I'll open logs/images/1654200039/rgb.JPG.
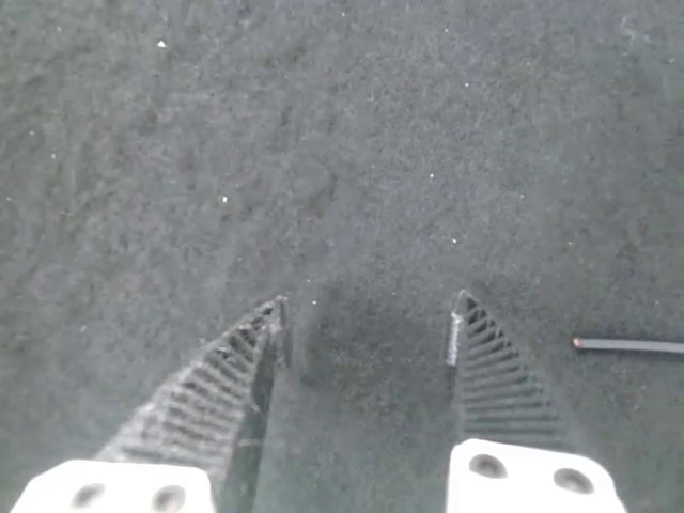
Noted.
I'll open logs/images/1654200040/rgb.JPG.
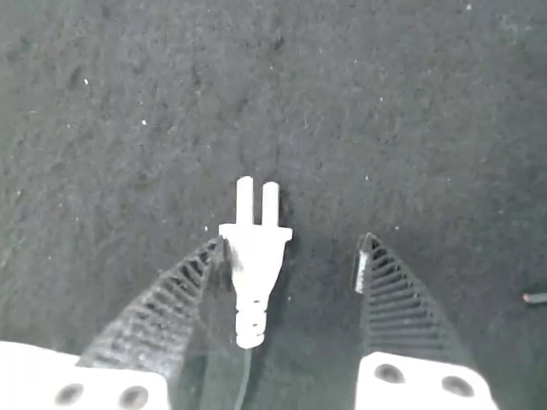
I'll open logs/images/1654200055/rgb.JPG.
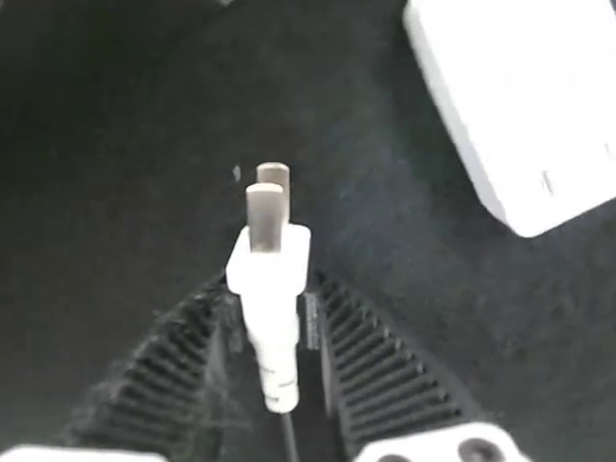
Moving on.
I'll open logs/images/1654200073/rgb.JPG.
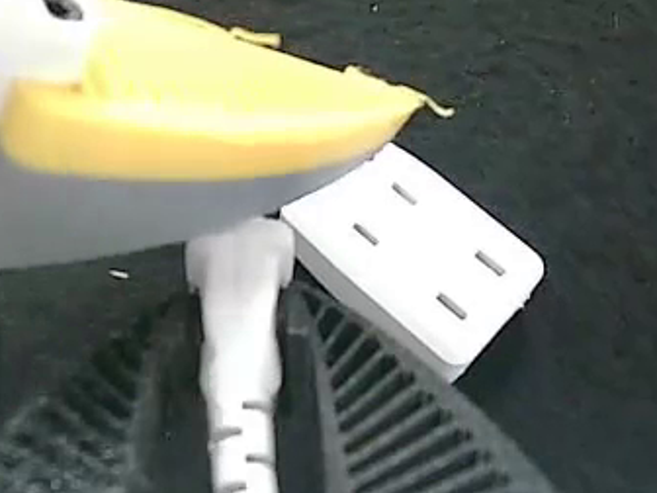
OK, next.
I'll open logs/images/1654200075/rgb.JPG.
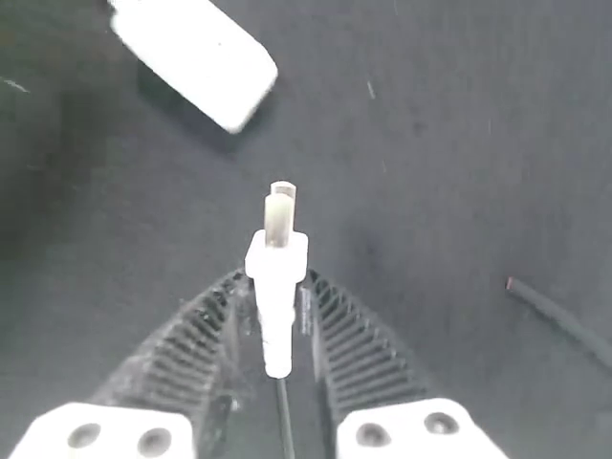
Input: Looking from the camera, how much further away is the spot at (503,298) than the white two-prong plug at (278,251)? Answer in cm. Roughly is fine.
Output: 8 centimeters
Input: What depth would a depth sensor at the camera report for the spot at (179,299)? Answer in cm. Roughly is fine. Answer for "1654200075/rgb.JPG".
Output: 18 centimeters
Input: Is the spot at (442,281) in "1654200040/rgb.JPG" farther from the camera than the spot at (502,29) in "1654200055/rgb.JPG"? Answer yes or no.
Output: Yes
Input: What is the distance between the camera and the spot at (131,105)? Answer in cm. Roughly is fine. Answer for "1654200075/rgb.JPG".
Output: 17 centimeters
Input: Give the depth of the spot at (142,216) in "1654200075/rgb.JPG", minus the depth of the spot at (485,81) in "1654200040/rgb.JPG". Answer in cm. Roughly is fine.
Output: 4 centimeters
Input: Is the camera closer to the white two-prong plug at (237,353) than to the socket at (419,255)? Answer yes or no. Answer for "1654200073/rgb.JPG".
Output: Yes
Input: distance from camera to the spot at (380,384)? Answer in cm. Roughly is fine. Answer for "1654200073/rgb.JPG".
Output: 11 centimeters
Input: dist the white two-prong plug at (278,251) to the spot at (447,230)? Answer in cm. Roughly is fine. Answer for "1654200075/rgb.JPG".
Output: 10 centimeters
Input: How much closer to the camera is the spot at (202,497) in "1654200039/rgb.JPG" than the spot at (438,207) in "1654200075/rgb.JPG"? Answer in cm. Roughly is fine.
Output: 12 centimeters
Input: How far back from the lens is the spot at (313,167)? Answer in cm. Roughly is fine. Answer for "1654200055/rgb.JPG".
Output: 11 centimeters
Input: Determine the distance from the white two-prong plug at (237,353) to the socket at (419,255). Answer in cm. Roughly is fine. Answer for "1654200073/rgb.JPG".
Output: 6 centimeters
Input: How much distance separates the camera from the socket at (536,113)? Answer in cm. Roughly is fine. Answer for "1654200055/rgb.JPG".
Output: 9 centimeters
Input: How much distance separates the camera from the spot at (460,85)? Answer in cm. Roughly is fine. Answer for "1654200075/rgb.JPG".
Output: 19 centimeters
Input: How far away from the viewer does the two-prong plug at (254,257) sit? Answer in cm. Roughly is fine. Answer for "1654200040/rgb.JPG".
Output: 11 centimeters
